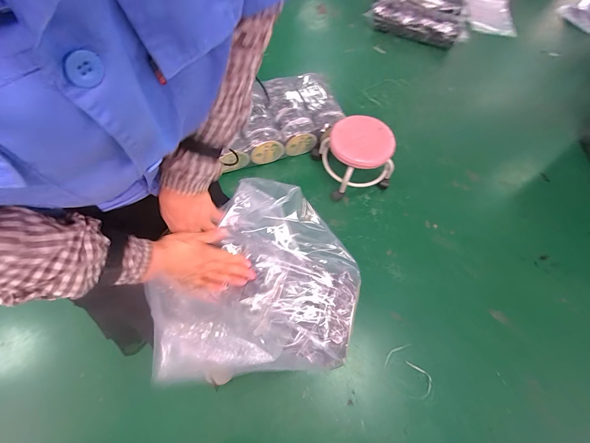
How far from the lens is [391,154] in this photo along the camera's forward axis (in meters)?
1.195

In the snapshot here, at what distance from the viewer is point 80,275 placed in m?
0.316

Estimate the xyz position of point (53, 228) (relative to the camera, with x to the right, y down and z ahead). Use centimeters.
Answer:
(-24.0, 0.7, 29.5)

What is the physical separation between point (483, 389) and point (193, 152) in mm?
1227

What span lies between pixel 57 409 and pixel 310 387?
1070mm

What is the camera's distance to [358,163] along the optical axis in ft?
3.967

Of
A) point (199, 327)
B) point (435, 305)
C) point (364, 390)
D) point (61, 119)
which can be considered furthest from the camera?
point (435, 305)

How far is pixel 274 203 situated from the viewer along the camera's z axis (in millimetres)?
507

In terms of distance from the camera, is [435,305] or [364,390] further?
[435,305]

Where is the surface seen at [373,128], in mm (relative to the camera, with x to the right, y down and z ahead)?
(324, -386, 1224)

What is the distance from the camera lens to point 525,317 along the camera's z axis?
4.831 ft

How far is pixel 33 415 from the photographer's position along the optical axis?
118.8 centimetres

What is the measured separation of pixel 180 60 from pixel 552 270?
5.583 feet

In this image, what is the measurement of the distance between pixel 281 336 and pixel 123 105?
0.416 meters

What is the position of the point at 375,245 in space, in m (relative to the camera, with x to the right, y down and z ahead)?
(0.343, 0.101, 1.258)

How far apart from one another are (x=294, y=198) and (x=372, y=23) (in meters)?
1.873

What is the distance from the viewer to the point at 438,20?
72.06 inches

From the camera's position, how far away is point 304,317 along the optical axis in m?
0.500

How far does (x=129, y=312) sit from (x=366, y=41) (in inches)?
77.66

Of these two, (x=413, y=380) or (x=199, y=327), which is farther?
(x=413, y=380)

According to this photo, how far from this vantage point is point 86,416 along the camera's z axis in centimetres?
124.1

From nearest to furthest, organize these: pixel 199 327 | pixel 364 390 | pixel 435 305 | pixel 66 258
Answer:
pixel 66 258, pixel 199 327, pixel 364 390, pixel 435 305

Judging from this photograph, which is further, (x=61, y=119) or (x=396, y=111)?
(x=396, y=111)
